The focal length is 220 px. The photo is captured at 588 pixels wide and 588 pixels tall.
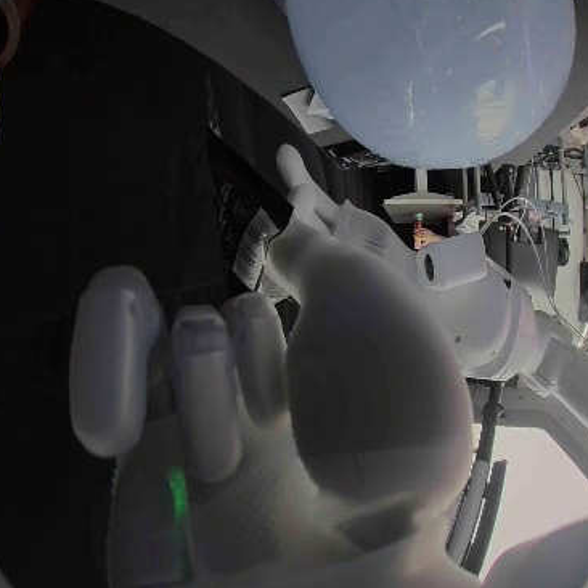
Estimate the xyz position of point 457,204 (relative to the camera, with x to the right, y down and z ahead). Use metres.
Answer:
(1.139, -0.489, 1.201)

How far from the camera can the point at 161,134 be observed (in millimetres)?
420

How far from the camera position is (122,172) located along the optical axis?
360 mm

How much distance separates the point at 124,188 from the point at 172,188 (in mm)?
130

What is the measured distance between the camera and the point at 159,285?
1.577ft

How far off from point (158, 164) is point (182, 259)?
0.684ft

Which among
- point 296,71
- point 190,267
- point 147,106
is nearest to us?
point 296,71

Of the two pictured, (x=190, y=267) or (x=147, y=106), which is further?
(x=190, y=267)

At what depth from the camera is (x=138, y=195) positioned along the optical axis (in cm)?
40.2

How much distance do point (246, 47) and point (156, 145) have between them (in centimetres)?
33.8

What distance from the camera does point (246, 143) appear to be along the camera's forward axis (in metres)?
0.682

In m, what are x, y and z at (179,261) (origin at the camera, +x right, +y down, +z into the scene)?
(-0.306, -0.069, 0.525)

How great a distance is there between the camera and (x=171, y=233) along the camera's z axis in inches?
19.44

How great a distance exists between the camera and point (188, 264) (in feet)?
1.813

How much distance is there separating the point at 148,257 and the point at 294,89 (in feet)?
1.423

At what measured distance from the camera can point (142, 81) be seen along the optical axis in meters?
0.341
